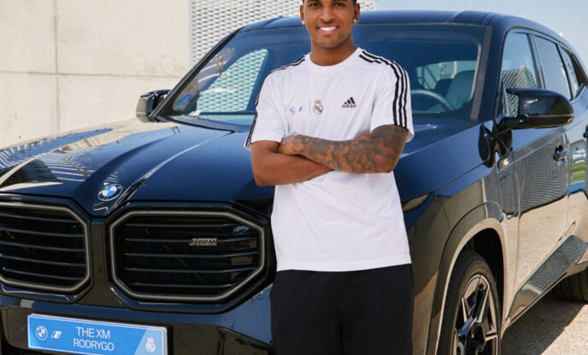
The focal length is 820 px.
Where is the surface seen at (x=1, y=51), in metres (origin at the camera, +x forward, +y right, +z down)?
(10.46, -3.70, -1.60)

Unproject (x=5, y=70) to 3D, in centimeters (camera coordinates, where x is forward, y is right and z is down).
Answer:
(1048, -366, -136)

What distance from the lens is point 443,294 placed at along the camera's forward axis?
2.72m

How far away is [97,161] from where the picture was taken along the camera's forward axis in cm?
289

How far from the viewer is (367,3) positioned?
13.3m

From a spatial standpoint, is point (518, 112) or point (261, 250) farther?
point (518, 112)

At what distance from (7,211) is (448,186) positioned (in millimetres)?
1523

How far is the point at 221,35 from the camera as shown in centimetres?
1200

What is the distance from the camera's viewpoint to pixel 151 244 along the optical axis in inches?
103

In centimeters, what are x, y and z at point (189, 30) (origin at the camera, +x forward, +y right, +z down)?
(1170, -148, -209)

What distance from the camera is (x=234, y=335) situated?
2.47 metres

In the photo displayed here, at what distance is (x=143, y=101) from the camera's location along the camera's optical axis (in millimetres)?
4265

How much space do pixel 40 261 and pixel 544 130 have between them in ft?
8.27

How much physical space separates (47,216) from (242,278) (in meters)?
0.73

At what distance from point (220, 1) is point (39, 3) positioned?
2.70 metres

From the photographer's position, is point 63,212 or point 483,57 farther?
point 483,57

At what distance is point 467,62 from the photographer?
372 cm

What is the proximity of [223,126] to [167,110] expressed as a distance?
27.2 inches

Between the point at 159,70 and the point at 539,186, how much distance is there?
8337mm

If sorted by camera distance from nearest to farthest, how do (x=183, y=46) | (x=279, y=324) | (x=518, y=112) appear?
(x=279, y=324) → (x=518, y=112) → (x=183, y=46)

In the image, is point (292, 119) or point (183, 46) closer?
point (292, 119)

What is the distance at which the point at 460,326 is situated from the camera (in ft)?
9.77

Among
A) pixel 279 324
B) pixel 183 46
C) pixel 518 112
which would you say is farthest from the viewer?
pixel 183 46
